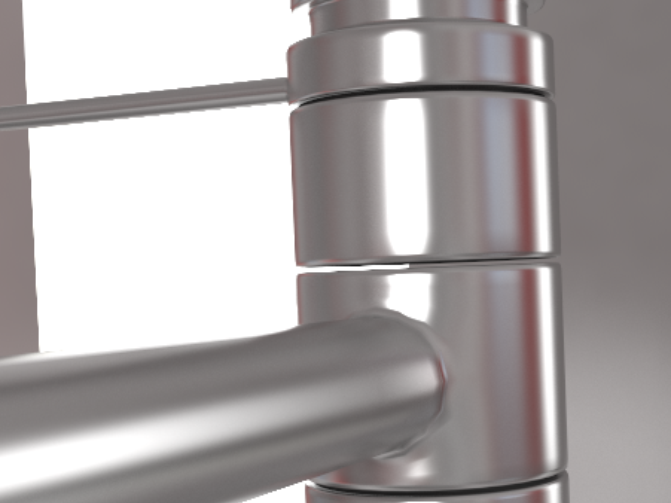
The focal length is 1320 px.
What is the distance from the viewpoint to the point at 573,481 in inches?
150

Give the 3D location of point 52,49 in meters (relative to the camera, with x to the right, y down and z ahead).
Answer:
(-1.00, -0.71, 4.80)

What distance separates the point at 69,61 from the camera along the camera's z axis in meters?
4.88

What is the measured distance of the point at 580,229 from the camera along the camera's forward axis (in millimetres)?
3802

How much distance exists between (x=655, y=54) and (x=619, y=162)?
318mm

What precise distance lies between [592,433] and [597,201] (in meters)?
0.67

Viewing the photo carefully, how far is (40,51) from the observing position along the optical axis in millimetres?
4742

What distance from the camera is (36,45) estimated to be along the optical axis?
4721 mm

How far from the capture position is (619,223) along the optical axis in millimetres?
3754

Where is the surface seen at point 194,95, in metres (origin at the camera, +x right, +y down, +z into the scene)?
(-0.02, -0.03, 0.22)

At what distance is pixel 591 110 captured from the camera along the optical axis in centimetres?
379

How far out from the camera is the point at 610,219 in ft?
12.4

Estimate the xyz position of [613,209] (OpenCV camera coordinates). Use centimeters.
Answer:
(80, -12, 376)

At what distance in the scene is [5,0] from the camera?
4.70 metres
